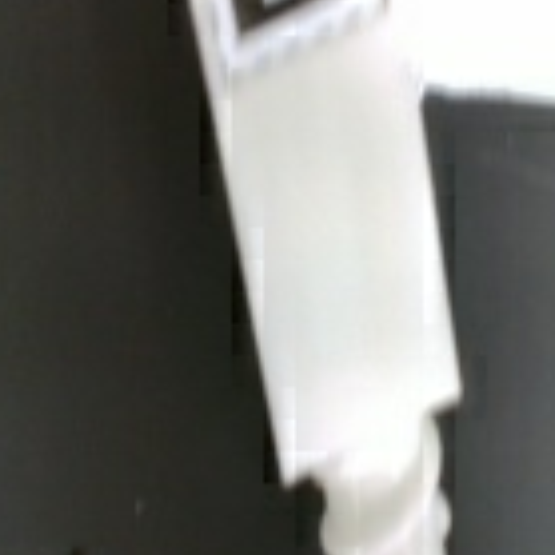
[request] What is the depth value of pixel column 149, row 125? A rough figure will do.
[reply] 13 cm.
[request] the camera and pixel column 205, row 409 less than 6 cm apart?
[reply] No.
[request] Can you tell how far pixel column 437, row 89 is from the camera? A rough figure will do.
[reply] 13 cm.
